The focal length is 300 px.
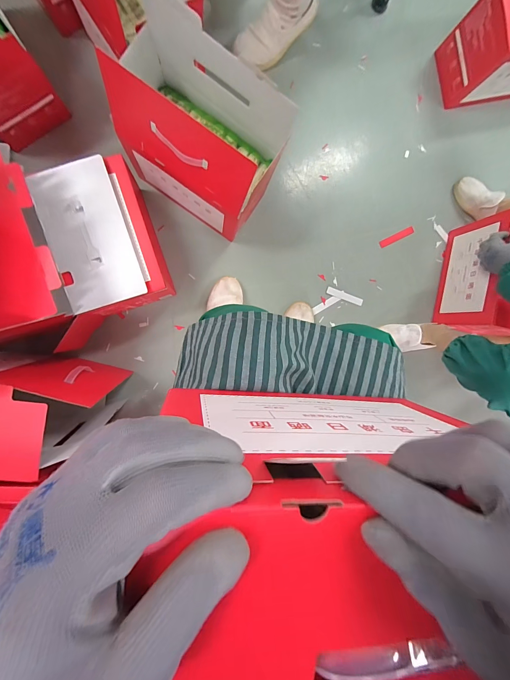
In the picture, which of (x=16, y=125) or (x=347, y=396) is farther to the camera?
(x=16, y=125)

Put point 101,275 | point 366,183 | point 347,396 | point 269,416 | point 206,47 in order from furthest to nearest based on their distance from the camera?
point 366,183
point 101,275
point 206,47
point 347,396
point 269,416

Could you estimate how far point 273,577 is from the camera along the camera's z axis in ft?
0.451

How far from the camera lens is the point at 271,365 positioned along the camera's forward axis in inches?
13.43

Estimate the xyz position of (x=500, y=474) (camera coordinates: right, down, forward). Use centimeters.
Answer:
(9.0, 4.9, 11.1)

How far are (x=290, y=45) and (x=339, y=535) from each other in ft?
3.820

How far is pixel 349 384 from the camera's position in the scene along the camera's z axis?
0.392 meters

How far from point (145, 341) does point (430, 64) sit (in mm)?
1234

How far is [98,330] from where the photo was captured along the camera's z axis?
0.811 metres

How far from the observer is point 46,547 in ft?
0.324

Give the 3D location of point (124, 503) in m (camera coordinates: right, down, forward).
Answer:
(-0.044, 0.055, 0.101)

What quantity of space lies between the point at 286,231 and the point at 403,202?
41.4cm

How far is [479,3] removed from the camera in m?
0.780

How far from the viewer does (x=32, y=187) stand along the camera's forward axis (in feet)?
2.008

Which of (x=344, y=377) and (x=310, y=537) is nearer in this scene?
(x=310, y=537)

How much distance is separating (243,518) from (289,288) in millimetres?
787

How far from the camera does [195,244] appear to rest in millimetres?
835

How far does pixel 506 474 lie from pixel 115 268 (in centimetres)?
68.7

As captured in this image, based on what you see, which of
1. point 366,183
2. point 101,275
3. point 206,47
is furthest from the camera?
point 366,183

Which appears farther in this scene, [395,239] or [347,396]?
[395,239]

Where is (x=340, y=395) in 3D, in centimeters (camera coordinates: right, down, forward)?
(11.3, 7.2, 39.2)

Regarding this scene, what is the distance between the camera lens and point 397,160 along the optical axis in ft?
3.060

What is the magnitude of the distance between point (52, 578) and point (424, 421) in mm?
301
